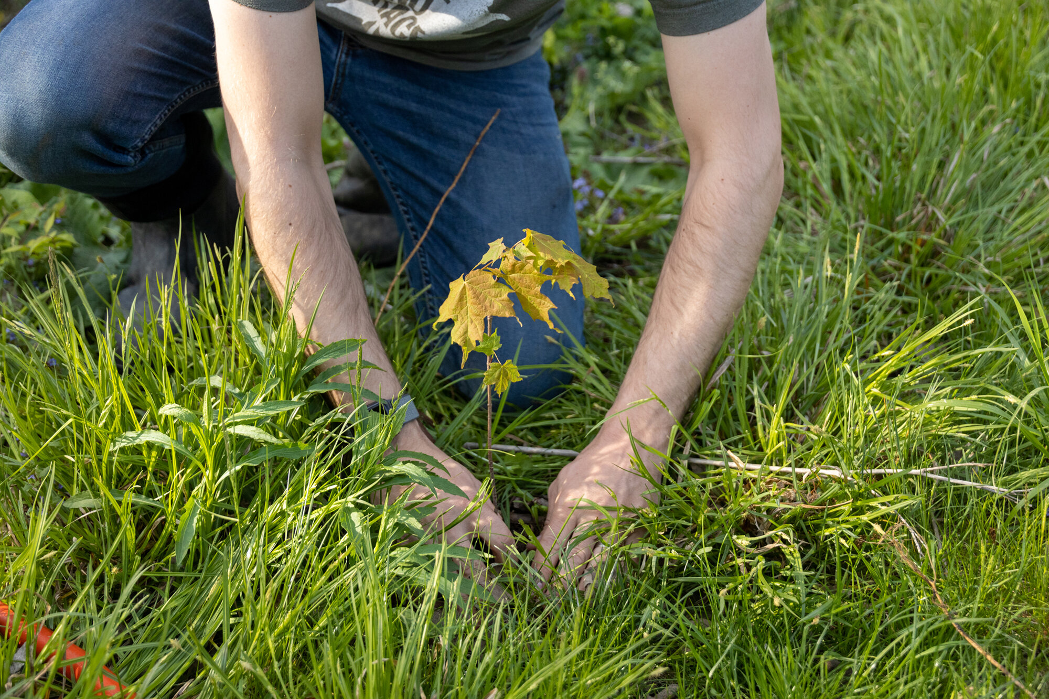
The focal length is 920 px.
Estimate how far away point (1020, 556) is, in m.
0.780
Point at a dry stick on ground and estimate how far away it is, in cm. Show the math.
Location: (760, 467)
Endpoints: (462, 446), (1025, 492)
Size in the image = √((1025 − 462)² + (492 − 446)²) = 565 px
True size ≈ 52.0 cm
Depth = focal length × true size / size in the image = 920 × 52.0 / 565 = 84.7 cm
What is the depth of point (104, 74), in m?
0.945
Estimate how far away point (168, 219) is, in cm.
107.6
